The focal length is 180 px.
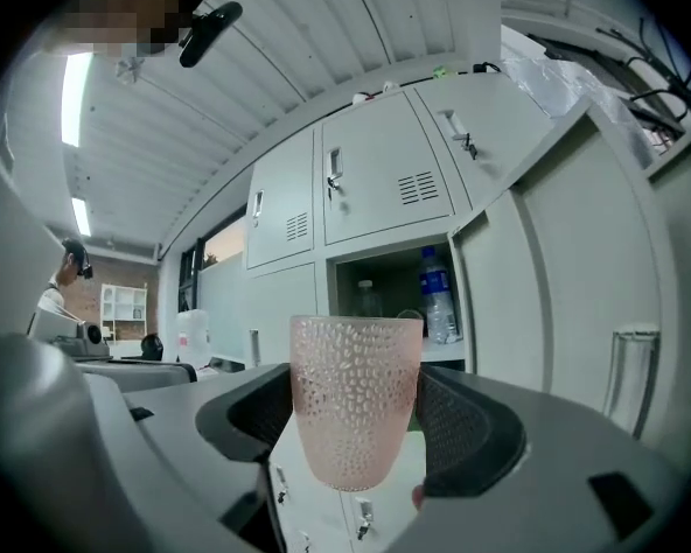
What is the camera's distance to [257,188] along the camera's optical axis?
55.0cm

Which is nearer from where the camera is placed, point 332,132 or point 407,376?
point 407,376

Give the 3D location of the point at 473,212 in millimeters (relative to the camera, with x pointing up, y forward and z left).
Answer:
(84, 192, -166)

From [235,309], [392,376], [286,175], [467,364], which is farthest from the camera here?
[235,309]

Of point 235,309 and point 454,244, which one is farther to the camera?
point 235,309

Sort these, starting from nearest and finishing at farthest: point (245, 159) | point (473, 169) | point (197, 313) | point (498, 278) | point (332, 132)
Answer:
point (498, 278)
point (473, 169)
point (332, 132)
point (197, 313)
point (245, 159)

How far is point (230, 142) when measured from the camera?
4.483 feet

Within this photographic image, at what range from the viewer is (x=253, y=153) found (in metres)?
1.390

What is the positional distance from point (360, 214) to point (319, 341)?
319mm

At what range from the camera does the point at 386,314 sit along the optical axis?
0.556 meters

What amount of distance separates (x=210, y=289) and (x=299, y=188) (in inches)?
98.35

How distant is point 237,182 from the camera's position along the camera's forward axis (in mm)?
1590

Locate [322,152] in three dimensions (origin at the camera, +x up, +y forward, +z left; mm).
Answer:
(344, 430, 65)

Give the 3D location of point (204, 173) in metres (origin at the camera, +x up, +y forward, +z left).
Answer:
(1.249, 1.641, 1.702)

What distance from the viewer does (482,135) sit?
24.4 cm

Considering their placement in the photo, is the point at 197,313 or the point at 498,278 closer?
the point at 498,278

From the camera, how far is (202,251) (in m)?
2.522

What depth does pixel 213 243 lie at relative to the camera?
7.746ft

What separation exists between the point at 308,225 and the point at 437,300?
34.4 centimetres

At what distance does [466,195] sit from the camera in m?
0.257

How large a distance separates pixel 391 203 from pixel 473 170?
169mm

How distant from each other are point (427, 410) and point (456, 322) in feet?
1.186

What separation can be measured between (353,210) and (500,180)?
11.45 inches
